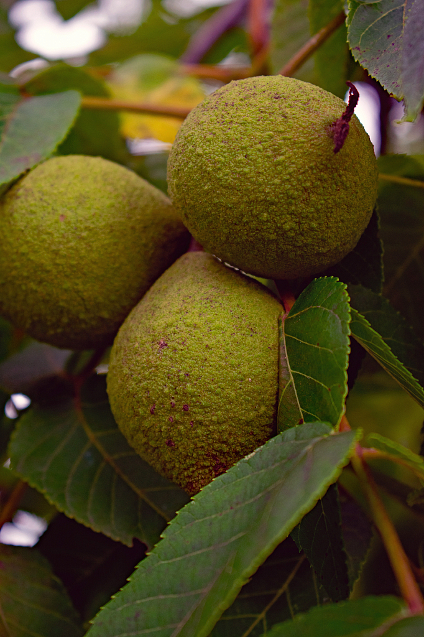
> Tell me if the green leaf located at <92, 468> is nearer to the camera than 600 mm. Answer yes or no.
yes
> So how far away from us is the thin twig located at <133, 107> in this picture? Reply in plain English.
It's roughly 267 mm from the lens.
> Of the green walnut fruit located at <197, 371> and pixel <135, 486>, which one is farther from the camera? Reply in plain English.
Probably pixel <135, 486>.
> Which has the larger depth value, the reddish leaf stem located at <312, 46> or the dried brown stem tip? Reply in plain English.
Looks like the reddish leaf stem.
> How far apart are the dried brown stem tip located at <344, 119> and the thin twig located at <133, 107> in real space, point to point? Reply in plain English.
I get 106 mm.
